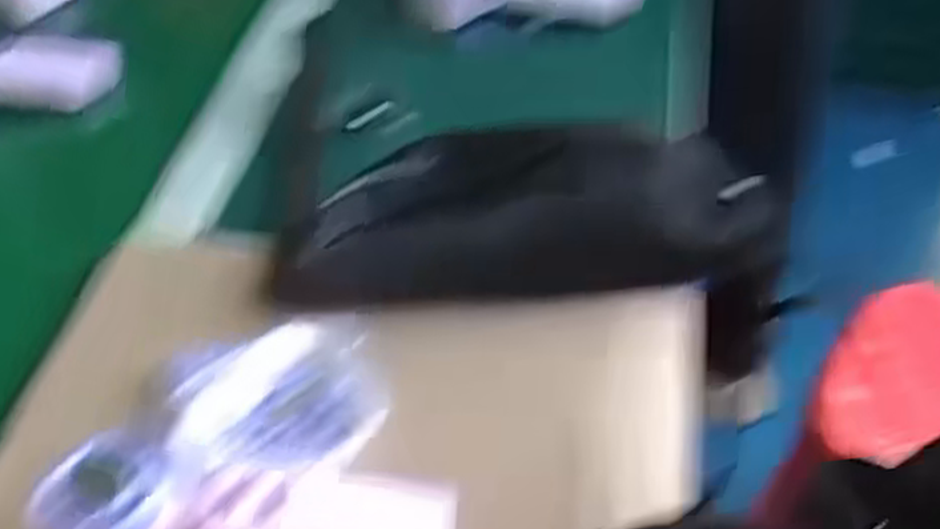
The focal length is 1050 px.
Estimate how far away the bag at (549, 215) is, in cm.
62.9
